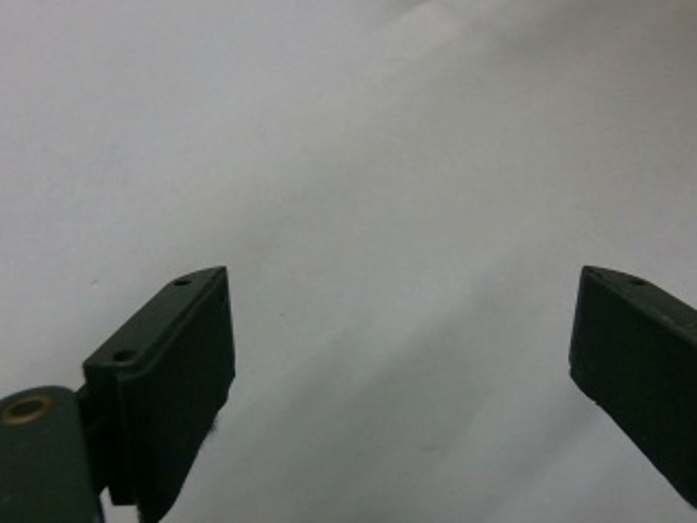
(1) Length of the straight line joining the point at <286, 140> and the point at <70, 59> in inches? No need to be exact. Number only.
Solution: 4
(2) Which is the far one, the point at <286, 140> or the point at <101, 417>?
Solution: point at <286, 140>
(3) Determine whether the point at <210, 242> is positioned farther from the camera than the point at <140, 351>.
Solution: Yes
(4) If I'm looking through this camera, how far away is the point at <255, 110> in inches? No need to be exact. Number only.
Solution: 7
(5) In this picture, how far from the camera is the point at <88, 46> in inches? No need to be exact. Number only.
Solution: 8
(6) depth from camera for the point at <70, 59>
I need it in inches. No need to be exact. Number only.
Solution: 8
